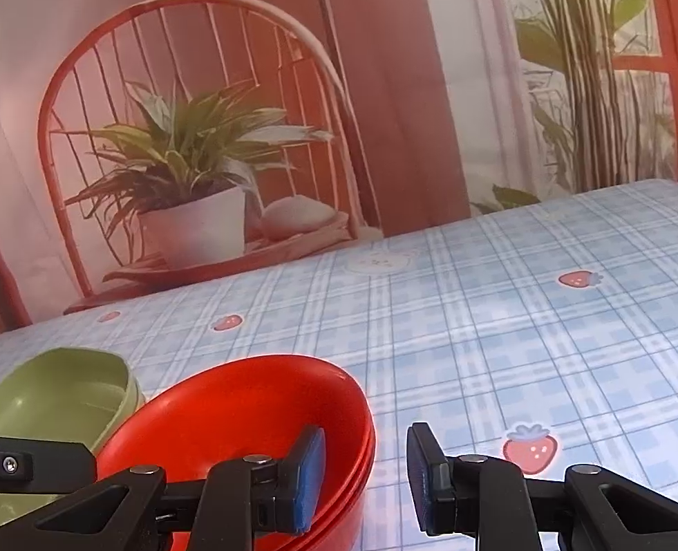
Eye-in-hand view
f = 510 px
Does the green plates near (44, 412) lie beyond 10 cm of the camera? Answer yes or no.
yes
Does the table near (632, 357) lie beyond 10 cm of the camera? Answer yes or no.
yes
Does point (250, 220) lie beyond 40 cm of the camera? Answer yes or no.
yes
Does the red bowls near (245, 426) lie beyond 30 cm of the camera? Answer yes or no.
no
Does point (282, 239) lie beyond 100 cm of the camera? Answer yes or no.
no
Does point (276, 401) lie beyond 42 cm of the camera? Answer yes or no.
no
